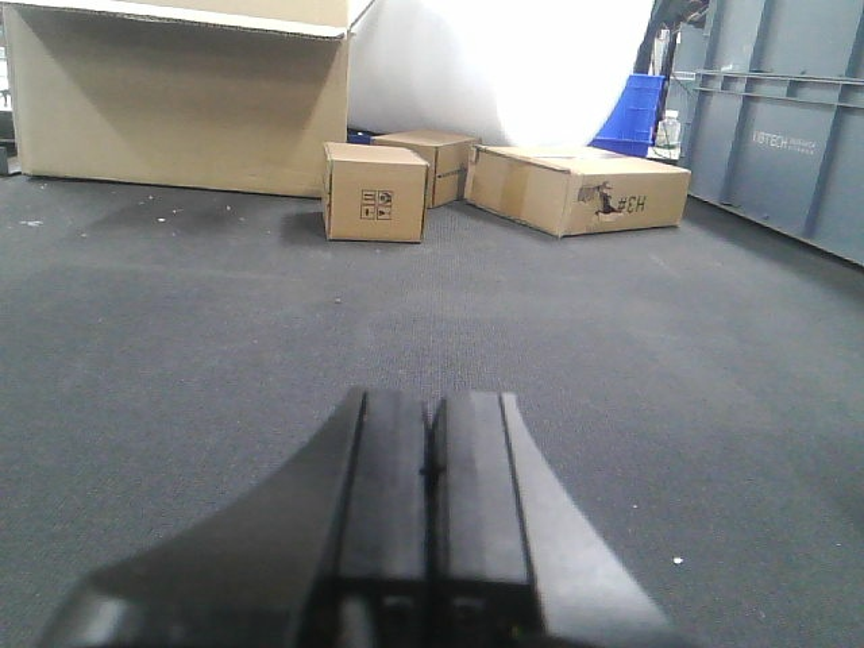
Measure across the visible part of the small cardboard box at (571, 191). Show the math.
Real size ≈ 32.0 cm
Endpoints: (466, 190), (686, 193)
Size in pixels = √((686 - 466)² + (193 - 190)²) = 220 px
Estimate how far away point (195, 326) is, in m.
0.524
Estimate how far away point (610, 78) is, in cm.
127.8
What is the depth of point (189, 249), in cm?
70.9
